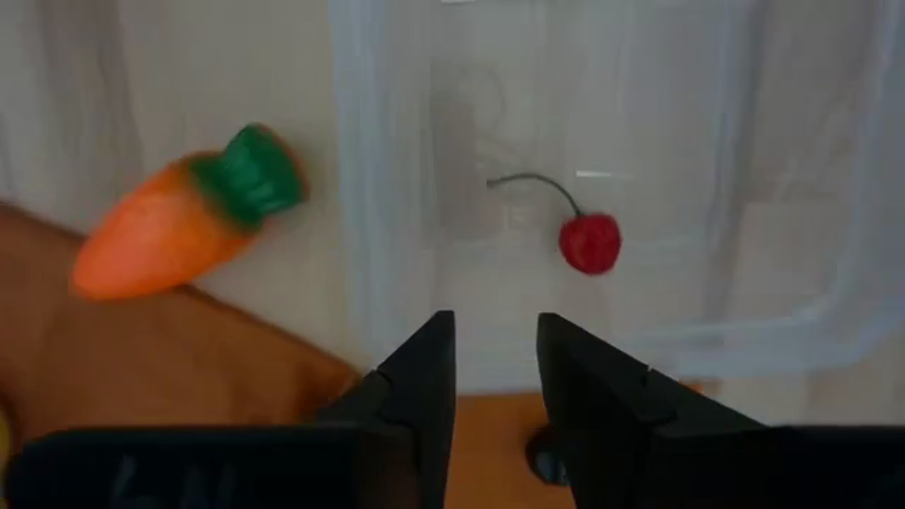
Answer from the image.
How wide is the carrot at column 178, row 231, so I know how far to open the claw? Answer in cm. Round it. 4
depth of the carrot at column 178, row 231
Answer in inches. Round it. 6
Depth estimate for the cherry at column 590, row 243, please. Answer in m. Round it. 0.17
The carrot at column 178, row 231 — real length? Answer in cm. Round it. 9
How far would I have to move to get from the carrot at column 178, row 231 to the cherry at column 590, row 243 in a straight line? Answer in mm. 144
